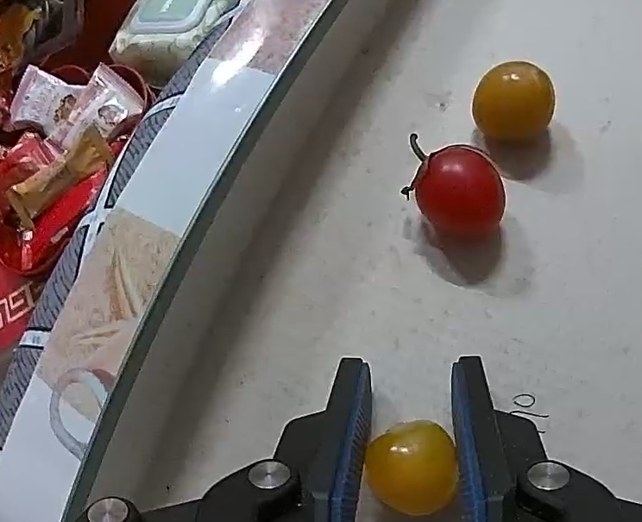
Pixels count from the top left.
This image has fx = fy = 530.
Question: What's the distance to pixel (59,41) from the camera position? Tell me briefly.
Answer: It's about 0.386 m away.

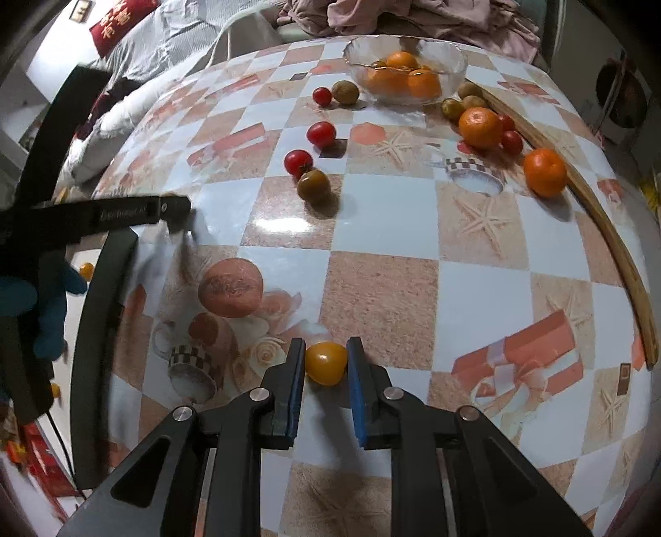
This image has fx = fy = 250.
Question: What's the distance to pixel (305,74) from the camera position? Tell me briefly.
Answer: It's about 0.253 m away.

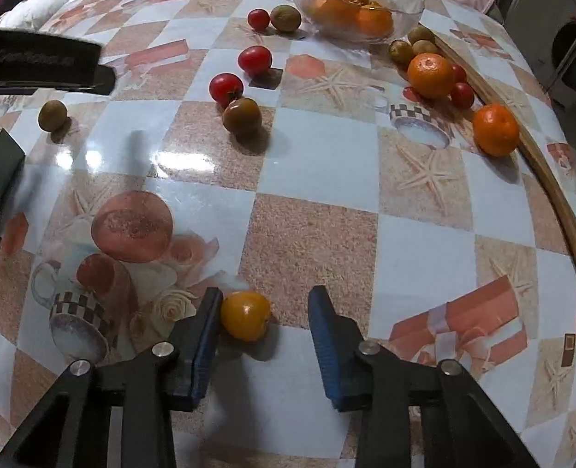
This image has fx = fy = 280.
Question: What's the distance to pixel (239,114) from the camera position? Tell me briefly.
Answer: It's about 0.146 m away.

